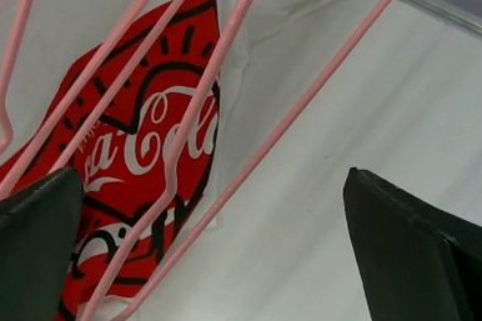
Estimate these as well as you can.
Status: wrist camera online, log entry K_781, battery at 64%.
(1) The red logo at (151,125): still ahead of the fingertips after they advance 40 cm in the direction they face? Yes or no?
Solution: no
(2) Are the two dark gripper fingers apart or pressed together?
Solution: Apart
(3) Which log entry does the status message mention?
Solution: K_781
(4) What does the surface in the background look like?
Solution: It is a plain, pale whitish surface.
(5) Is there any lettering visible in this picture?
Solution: Yes, there is.
